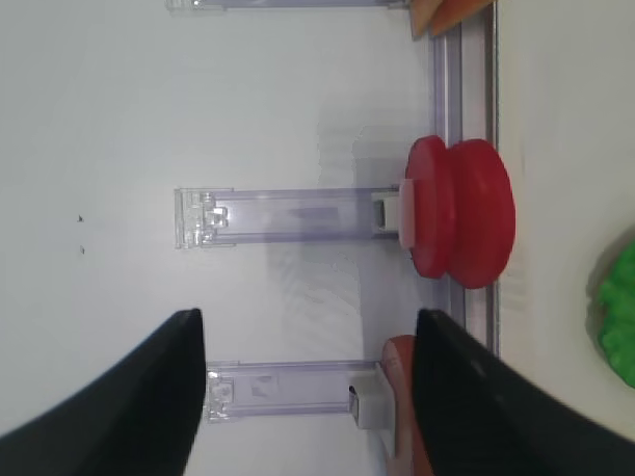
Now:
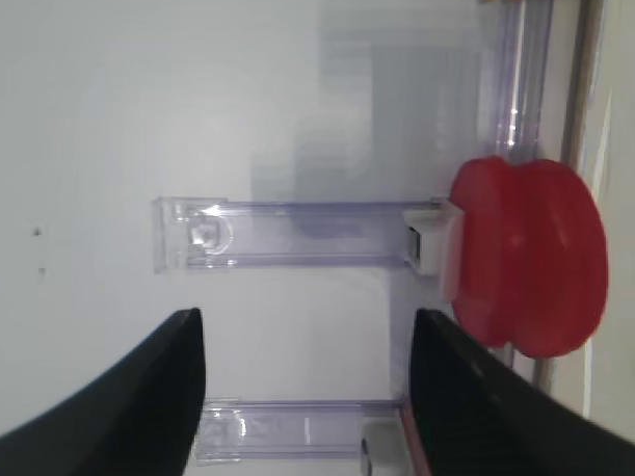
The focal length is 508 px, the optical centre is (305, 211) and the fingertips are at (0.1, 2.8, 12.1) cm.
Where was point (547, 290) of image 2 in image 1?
[473, 227]
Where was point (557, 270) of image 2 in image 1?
[480, 210]
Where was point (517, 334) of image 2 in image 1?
[456, 268]
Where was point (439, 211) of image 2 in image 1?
[397, 191]
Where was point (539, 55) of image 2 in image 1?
[460, 76]
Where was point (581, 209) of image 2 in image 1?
[494, 166]
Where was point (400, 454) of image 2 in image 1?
[383, 390]
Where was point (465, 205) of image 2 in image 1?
[413, 175]
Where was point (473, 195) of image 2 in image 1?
[418, 164]
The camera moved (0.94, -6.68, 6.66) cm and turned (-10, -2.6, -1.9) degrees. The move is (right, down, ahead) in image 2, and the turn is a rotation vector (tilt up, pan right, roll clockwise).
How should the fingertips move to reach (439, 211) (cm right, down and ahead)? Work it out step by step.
Match in image 1: (397, 191)
Lens distortion: small
Corrected for the turn = (397, 191) rotated by (10, 2.6, 1.9) degrees = (426, 104)
Shift in y = 104 - 211 = -107 px
Pixels from centre = 104 - 211 = -107 px
Depth = (focal length × move down - pixels from centre × move ahead) / shift = (508 × (-6.68) - (-107) × 6.66) / (-107) = (-3393.44 - (-712.62)) / (-107) = -2680.82 / (-107) = 25.1 cm
Right of the camera = (x - centre x) × depth / focal length = (439 - 305) × 25.1 / 508 = 6.6 cm
Down from the camera = (y - centre y) × depth / focal length = (211 - 211) × 25.1 / 508 = 0.0 cm
From the fingertips = (right, down, depth) - fingertips = (6.6, 0.0, 25.1) - (0.1, 2.8, 12.1) = (6.5, -2.8, 13.0) cm
Between the fingers? no
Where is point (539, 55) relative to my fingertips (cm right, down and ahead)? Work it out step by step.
Match in image 1: (460, 76)
Lens distortion: small
Corrected for the turn = (460, 76) rotated by (10, 2.6, 1.9) degrees = (503, -21)
Shift in y = -21 - 55 = -76 px
Pixels from centre = -21 - 211 = -232 px
Depth = (focal length × move down - pixels from centre × move ahead) / shift = (508 × (-6.68) - (-232) × 6.66) / (-76) = (-3393.44 - (-1545.12)) / (-76) = -1848.32 / (-76) = 24.3 cm
Right of the camera ≈ 11.0 cm
Down from the camera ≈ -7.4 cm
From the fingertips = (right, down, depth) - fingertips = (11.0, -7.4, 24.3) - (0.1, 2.8, 12.1) = (10.9, -10.2, 12.2) cm
Between the fingers? no
